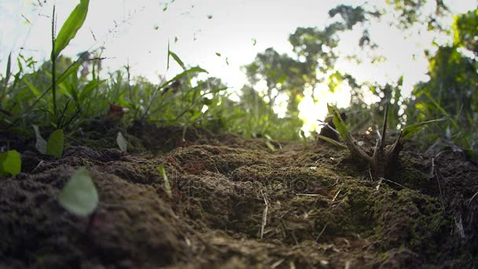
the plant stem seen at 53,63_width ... 3 mm
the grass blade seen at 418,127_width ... 7 mm
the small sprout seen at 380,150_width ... 78 mm
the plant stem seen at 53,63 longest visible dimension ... 104 mm
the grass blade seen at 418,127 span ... 42 mm
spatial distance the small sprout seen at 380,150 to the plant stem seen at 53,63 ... 307 mm
